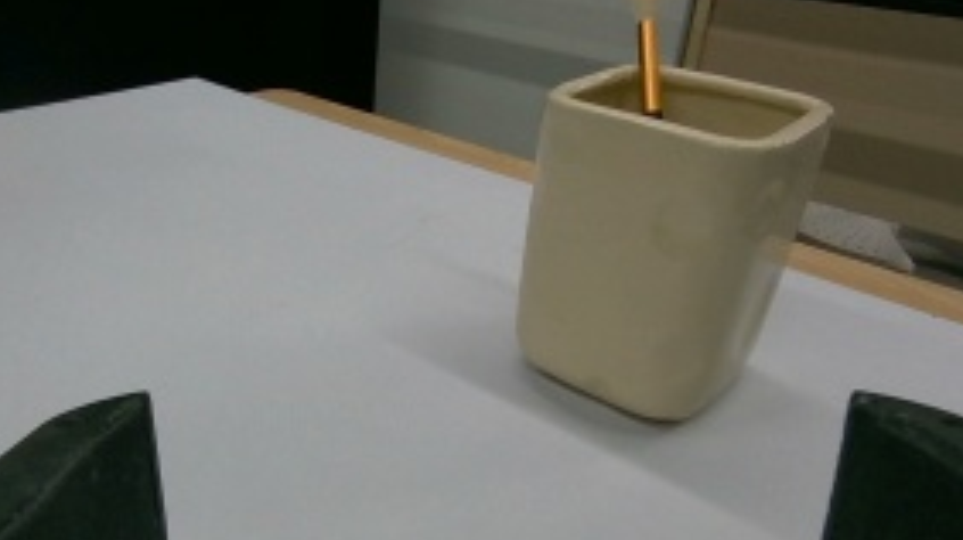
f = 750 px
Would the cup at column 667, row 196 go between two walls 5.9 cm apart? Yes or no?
No.

